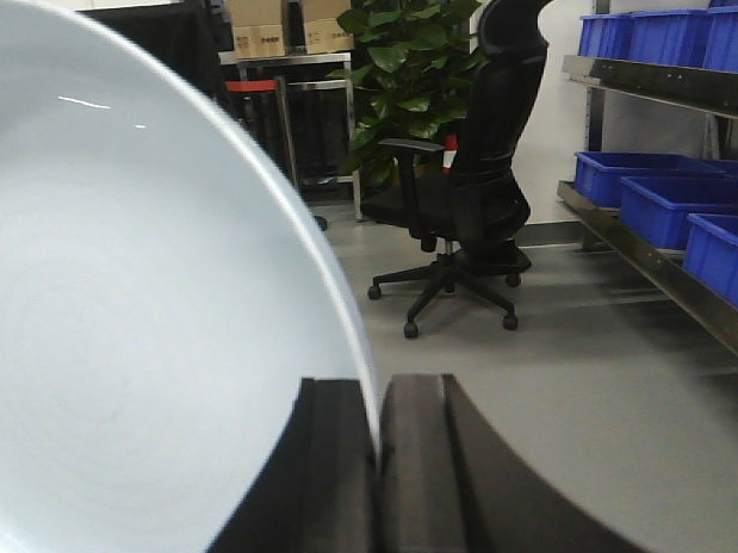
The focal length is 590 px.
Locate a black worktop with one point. can't see any black worktop
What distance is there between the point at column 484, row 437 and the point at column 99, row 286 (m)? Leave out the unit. 0.13
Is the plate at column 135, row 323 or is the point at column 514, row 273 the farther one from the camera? point at column 514, row 273
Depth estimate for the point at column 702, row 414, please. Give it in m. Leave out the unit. 1.67
